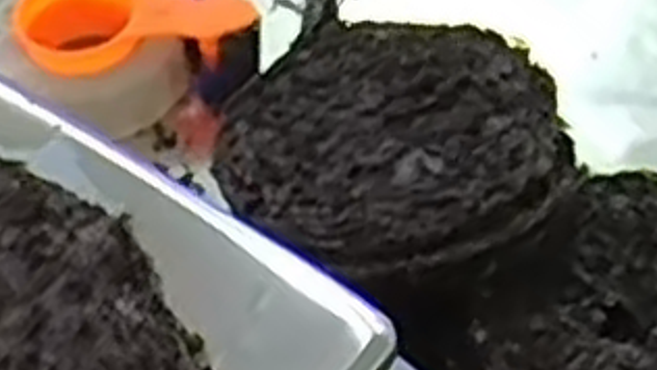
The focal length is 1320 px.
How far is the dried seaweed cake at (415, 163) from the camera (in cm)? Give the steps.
Endpoints: (213, 152), (574, 152)
True size ≈ 21.2 cm
Size in pixels = 574 - 213 = 361 px
Depth = focal length × true size / size in pixels = 1320 × 21.2 / 361 = 77.5 cm
